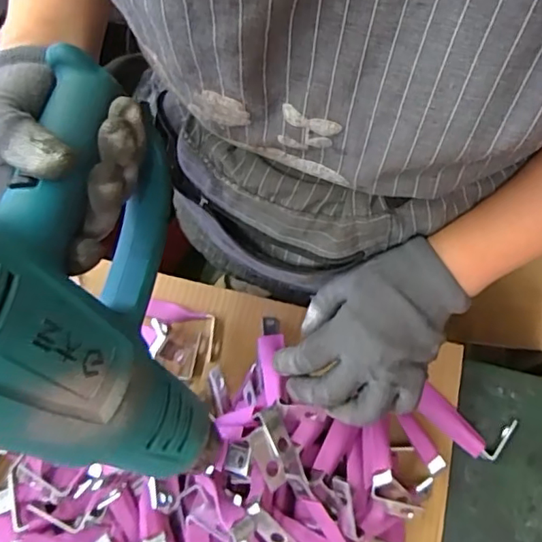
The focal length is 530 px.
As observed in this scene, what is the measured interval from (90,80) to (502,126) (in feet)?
0.770

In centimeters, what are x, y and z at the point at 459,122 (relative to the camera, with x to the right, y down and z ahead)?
(8.2, -6.6, 21.5)

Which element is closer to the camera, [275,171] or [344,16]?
[344,16]

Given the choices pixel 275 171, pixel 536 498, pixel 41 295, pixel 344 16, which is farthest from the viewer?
pixel 536 498

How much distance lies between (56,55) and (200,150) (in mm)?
116

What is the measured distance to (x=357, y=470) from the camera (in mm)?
446

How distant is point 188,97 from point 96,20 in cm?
12.1

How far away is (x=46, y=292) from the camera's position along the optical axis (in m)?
0.270

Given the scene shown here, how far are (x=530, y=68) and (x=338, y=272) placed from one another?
0.233 metres

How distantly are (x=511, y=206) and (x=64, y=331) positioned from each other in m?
0.279

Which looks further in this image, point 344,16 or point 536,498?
point 536,498

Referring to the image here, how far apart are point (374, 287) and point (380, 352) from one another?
4.3cm

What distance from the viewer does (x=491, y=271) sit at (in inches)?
14.30

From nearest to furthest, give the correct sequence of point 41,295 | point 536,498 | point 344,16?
point 344,16, point 41,295, point 536,498

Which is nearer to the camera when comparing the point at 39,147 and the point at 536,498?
the point at 39,147

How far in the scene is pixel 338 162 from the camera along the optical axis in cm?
28.2

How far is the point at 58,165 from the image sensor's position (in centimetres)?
27.8

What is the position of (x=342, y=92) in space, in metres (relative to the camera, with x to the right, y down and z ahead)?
(0.033, -0.084, 0.232)

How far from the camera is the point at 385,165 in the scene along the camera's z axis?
0.257 m

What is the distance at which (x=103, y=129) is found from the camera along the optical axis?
307 millimetres

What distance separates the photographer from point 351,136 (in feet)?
0.832

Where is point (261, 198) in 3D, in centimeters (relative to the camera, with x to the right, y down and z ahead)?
(-0.5, -5.5, 37.4)

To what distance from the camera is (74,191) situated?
0.301 metres
